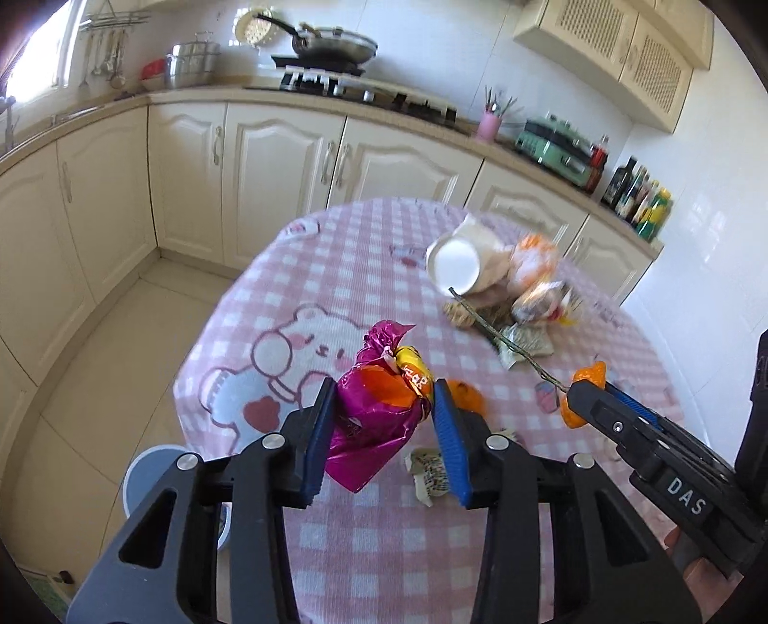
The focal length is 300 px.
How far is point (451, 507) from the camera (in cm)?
12.9
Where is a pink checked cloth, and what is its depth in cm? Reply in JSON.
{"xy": [372, 555], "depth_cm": 10.3}
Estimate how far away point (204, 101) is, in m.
0.647
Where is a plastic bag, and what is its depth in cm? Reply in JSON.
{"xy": [385, 393], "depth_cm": 11.2}
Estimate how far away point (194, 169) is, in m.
0.820
